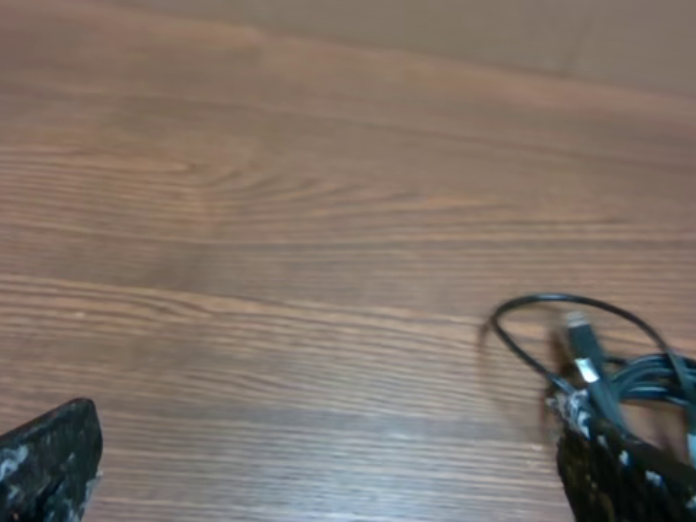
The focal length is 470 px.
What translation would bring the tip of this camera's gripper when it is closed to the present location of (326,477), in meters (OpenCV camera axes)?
(-0.007, 0.076, 0.142)

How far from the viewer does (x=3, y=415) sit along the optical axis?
22.8 centimetres

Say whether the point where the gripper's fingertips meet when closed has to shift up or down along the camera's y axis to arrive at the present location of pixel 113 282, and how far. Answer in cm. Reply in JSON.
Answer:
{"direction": "up", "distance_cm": 2.1}

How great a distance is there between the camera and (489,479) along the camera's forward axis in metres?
0.25

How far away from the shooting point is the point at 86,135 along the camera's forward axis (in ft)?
1.21

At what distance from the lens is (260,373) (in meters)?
0.27

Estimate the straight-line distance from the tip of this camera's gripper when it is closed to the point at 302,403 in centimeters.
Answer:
17.1

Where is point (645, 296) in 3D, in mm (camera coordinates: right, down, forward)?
(224, 27, 358)

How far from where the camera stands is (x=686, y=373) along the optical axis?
27.7cm

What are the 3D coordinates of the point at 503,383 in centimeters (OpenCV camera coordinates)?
(9.5, 7.5, 28.9)

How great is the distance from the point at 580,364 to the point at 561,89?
392 mm

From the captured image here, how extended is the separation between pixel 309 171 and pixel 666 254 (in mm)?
303

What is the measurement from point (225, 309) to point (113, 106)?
232 millimetres

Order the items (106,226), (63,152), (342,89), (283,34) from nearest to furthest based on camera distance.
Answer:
1. (106,226)
2. (63,152)
3. (342,89)
4. (283,34)

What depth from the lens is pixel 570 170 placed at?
449 millimetres

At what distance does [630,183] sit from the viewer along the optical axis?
451mm

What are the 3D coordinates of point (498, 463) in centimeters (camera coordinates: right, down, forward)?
(8.1, 11.0, 25.7)

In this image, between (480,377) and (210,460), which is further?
(480,377)

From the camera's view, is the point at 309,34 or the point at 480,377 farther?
the point at 309,34

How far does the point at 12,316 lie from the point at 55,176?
122 mm

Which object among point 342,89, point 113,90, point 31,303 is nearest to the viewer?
point 31,303

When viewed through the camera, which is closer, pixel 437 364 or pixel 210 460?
pixel 210 460

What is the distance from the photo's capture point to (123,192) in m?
0.34

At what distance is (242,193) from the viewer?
356 millimetres

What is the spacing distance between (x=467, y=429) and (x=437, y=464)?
28 millimetres

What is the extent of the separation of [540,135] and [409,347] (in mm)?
302

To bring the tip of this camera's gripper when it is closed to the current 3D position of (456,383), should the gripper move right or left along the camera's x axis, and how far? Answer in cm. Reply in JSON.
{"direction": "right", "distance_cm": 6.8}
